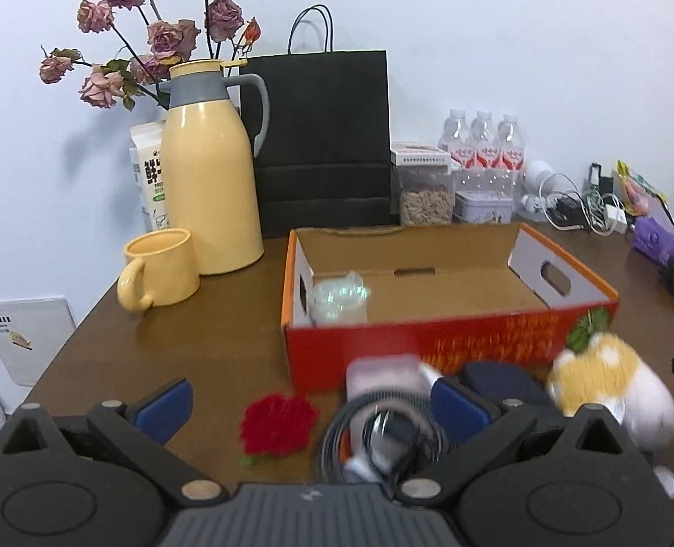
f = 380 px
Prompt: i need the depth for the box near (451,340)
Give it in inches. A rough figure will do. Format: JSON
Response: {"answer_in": 11}

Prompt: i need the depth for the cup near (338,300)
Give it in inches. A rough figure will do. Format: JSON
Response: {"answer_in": 14}

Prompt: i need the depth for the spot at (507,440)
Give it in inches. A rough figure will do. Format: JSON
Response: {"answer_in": 3}

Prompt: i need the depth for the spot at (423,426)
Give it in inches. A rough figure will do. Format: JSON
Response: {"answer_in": 8}

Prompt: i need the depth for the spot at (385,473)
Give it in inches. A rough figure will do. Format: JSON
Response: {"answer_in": 7}

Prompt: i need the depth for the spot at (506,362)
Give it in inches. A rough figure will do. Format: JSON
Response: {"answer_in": 12}

